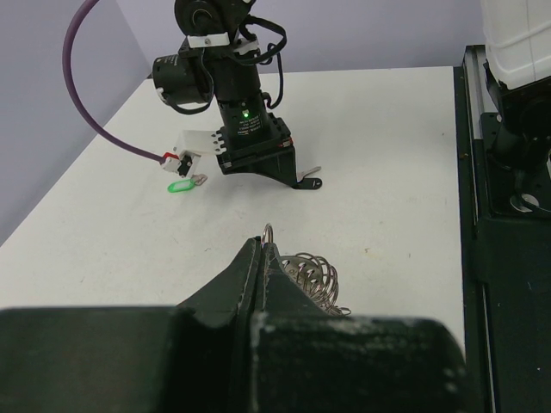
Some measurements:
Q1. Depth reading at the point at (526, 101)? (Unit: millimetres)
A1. 353 millimetres

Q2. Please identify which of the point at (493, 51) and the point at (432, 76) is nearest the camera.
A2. the point at (493, 51)

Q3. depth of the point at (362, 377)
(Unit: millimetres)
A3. 30 millimetres

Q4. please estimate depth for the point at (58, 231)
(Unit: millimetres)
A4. 564 millimetres

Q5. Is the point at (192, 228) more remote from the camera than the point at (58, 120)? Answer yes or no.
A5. no

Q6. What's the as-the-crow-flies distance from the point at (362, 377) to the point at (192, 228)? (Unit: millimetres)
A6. 493 millimetres

